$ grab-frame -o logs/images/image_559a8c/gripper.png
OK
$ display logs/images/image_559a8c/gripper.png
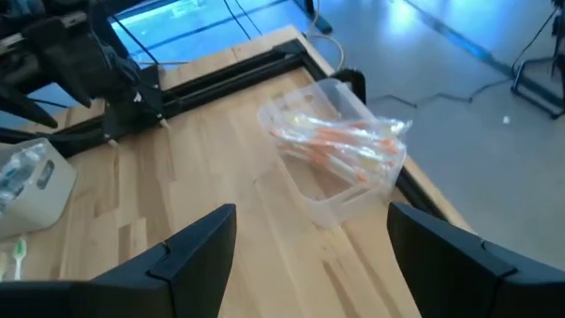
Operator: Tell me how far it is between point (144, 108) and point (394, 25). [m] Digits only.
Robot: 2.16
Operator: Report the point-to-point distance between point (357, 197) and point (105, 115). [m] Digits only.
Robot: 0.54
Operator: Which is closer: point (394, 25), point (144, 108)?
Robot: point (144, 108)
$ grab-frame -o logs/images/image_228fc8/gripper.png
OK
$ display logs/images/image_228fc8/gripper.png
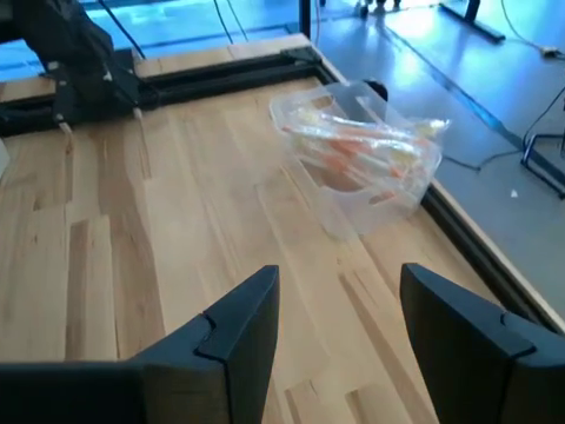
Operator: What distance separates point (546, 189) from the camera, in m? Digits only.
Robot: 1.64
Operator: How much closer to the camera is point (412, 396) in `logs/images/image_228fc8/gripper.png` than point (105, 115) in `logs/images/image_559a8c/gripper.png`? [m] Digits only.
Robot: 0.31
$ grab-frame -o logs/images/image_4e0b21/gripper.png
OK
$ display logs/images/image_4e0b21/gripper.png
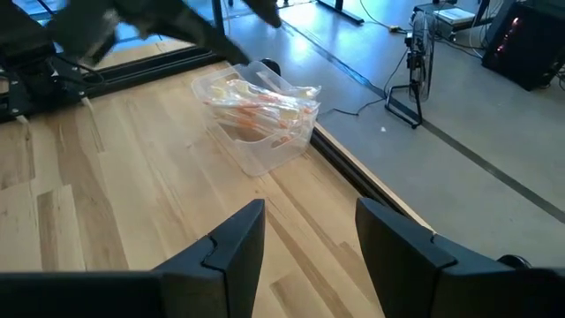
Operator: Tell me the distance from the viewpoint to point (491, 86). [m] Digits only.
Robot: 2.22
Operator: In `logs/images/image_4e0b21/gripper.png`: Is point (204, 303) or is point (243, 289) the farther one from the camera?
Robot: point (243, 289)
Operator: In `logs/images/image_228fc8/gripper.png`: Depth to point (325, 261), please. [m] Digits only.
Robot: 0.41
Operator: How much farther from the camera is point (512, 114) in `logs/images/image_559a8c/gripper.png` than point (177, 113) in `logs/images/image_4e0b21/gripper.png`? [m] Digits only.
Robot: 0.95
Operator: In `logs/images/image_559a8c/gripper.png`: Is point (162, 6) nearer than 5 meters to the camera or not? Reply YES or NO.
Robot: YES
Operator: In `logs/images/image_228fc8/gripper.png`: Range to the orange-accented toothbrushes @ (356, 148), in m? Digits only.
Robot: 0.41
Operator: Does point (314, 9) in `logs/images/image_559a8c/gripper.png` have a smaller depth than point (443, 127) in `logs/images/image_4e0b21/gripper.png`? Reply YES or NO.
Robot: NO
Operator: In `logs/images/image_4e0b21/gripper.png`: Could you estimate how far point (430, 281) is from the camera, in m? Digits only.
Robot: 0.06
